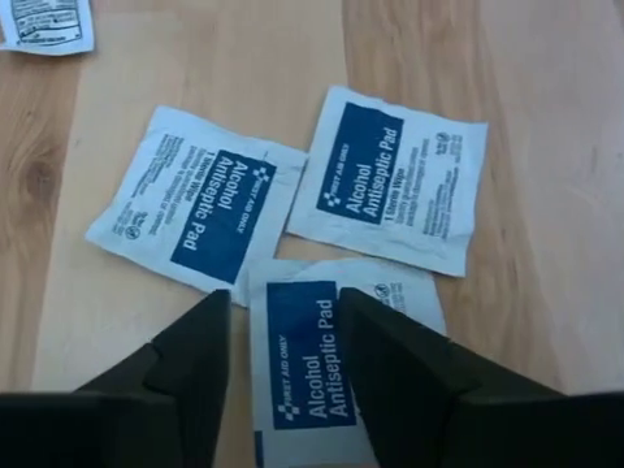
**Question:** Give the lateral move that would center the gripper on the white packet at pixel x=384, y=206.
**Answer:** 2.2 cm right

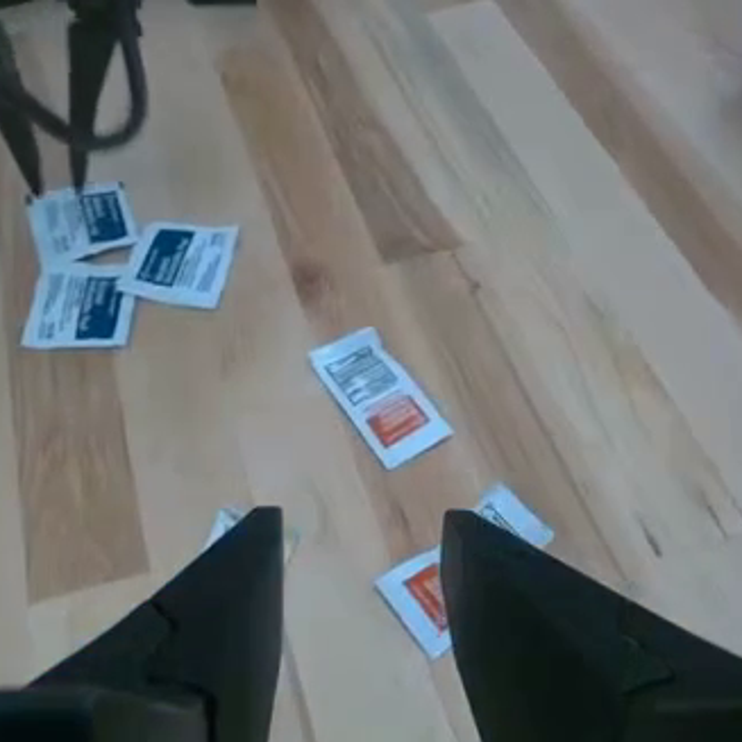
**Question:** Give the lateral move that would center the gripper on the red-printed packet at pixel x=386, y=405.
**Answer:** 2.7 cm right

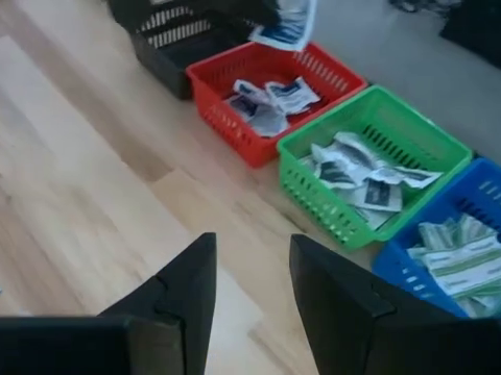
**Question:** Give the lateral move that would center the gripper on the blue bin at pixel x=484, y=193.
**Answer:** 23.2 cm right

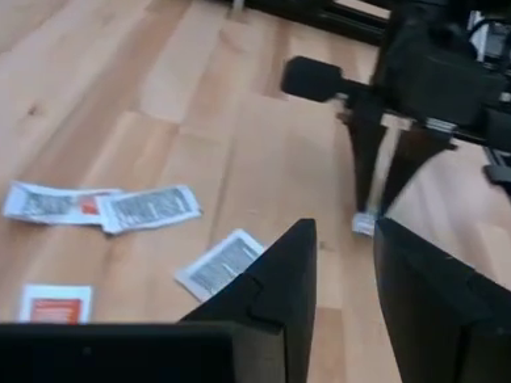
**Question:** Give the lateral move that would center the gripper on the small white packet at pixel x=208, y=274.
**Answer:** 7.1 cm left

